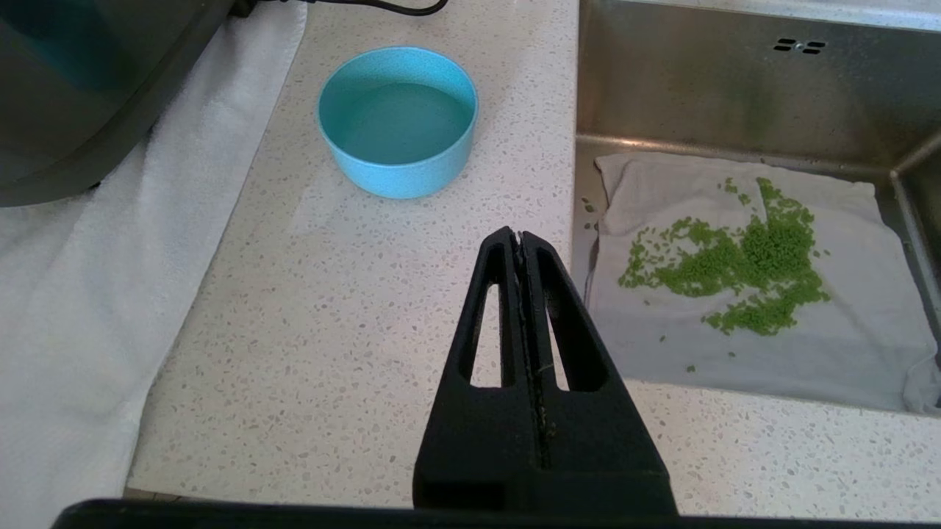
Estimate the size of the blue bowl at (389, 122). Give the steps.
Physical span ≈ 11.4 cm
Edges: (319, 122), (475, 122)
Span in pixels = 475 − 319 = 156 px
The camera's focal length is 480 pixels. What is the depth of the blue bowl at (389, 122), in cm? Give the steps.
Depth = focal length × physical span ÷ span in pixels = 480 × 11.4 ÷ 156 = 35.1 cm
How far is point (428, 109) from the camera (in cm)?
37.8
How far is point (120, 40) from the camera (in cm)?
31.7
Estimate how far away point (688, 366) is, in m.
0.564
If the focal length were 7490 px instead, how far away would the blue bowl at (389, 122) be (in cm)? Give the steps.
Depth = focal length × physical span ÷ span in pixels = 7490 × 11.4 ÷ 156 = 547.3 cm
